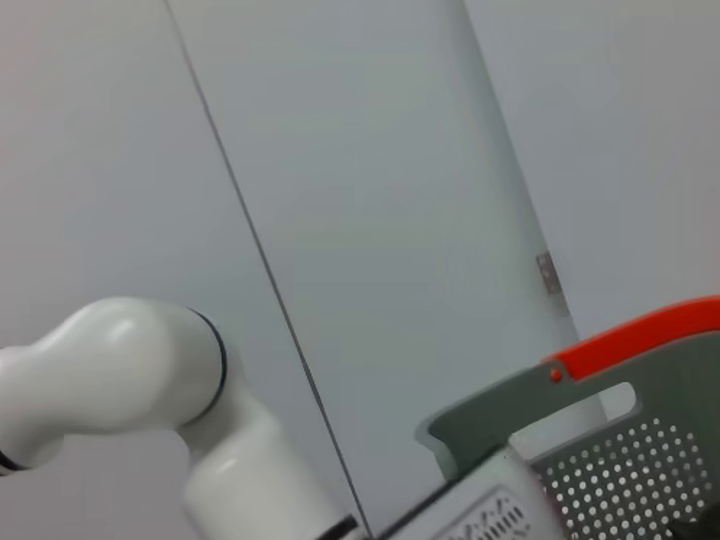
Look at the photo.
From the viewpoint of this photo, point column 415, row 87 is 82.1 centimeters away.
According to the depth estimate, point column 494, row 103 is 83.5 centimeters from the camera.
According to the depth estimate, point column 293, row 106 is 80.3 centimeters from the camera.
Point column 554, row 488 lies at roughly 61.5 centimeters from the camera.
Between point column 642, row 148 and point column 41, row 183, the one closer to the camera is point column 642, row 148.
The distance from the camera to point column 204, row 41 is 78.2 centimeters.
